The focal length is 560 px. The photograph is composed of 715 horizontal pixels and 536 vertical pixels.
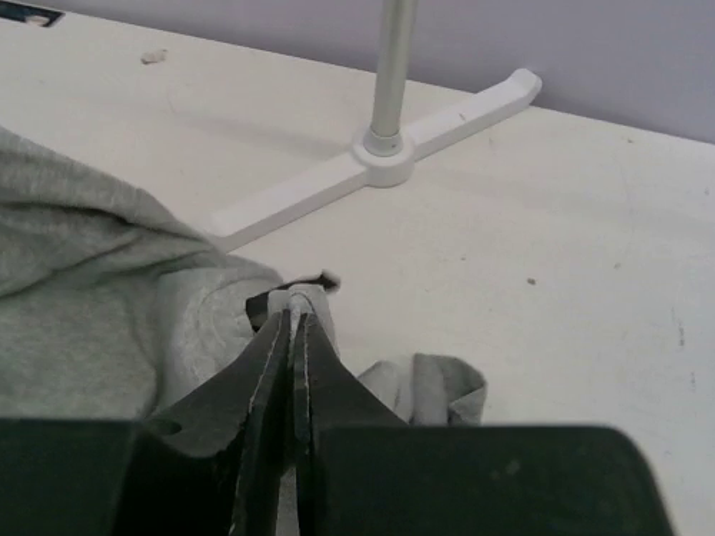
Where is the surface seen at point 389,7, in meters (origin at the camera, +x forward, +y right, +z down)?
(0.388, 0.022, -0.180)

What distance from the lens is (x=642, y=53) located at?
1.711 ft

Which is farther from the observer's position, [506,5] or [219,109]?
[219,109]

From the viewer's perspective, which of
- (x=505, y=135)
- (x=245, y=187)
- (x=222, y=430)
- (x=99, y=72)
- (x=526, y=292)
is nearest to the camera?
(x=222, y=430)

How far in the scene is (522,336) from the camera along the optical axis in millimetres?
425

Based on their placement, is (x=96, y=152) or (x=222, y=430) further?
(x=96, y=152)

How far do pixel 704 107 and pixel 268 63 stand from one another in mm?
435

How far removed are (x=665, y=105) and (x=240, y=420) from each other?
59.2 centimetres

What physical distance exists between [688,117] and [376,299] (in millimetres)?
363

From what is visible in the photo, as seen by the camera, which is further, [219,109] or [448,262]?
[219,109]

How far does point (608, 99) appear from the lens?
0.563 meters

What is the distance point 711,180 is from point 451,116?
0.791 ft

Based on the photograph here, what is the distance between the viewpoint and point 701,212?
0.504 meters

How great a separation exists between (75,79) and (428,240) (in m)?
0.427

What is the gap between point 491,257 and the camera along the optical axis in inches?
18.37

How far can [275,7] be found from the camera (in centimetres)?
59.6

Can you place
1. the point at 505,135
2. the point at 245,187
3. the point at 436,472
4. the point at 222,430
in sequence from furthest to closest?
the point at 505,135
the point at 245,187
the point at 222,430
the point at 436,472

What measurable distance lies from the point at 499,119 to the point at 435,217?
0.146 m

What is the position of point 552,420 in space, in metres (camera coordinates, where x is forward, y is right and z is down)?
(0.388, 0.132, 0.104)

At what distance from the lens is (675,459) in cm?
37.6

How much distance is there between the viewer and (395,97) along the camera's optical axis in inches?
17.79

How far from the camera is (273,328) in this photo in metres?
0.129

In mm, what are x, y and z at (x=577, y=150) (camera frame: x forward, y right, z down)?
(544, 207, -111)
